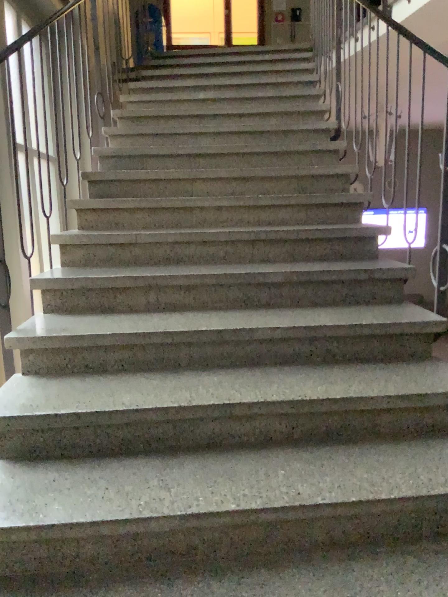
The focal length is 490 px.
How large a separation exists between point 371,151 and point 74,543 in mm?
2295

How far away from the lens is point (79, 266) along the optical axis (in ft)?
7.66

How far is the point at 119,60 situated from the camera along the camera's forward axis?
4074mm

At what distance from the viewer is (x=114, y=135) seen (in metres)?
3.47

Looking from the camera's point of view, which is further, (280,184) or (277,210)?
(280,184)

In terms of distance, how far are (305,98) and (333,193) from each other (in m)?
1.51

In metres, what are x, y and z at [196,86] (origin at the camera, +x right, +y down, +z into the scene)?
(-0.23, -1.76, 4.20)

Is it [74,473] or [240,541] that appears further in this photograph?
[74,473]

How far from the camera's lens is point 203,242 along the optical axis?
7.79 ft

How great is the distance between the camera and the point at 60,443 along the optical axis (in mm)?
1519

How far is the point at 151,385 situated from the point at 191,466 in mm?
326

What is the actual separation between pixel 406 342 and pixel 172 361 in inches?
35.0

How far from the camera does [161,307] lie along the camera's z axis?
6.89 ft

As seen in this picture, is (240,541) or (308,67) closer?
(240,541)

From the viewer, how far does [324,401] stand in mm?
1567

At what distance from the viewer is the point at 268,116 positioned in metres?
3.69

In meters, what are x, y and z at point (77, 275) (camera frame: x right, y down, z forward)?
(-0.63, -0.07, 2.13)

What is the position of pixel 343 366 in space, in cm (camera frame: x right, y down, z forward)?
(44, 27, 181)

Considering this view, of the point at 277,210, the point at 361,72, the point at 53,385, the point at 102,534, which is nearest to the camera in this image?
the point at 102,534

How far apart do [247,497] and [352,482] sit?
0.30 m

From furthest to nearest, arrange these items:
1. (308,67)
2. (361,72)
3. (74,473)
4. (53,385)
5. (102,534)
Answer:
1. (308,67)
2. (361,72)
3. (53,385)
4. (74,473)
5. (102,534)

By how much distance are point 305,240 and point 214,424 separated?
1.14m

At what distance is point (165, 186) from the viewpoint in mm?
2852
